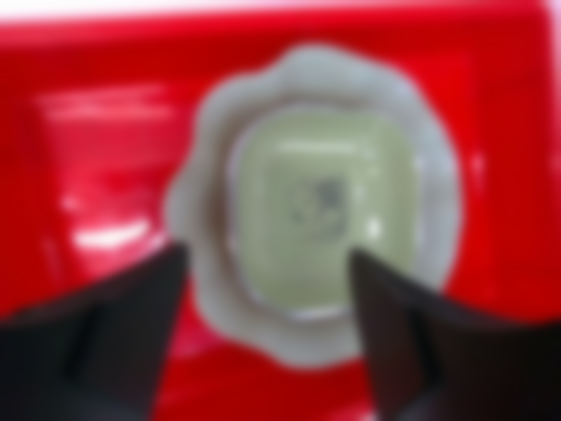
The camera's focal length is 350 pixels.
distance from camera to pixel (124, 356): 9.9 cm
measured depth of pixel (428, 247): 28.4 cm
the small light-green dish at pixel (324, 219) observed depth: 30.0 cm
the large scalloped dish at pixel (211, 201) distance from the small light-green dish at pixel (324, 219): 10.9 cm
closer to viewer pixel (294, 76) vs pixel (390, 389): pixel (390, 389)
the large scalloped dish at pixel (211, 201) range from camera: 23.3 cm
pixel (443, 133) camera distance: 26.3 cm
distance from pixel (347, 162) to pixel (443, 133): 7.6 cm
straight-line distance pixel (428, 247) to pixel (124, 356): 25.0 cm
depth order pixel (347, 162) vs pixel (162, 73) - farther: pixel (347, 162)
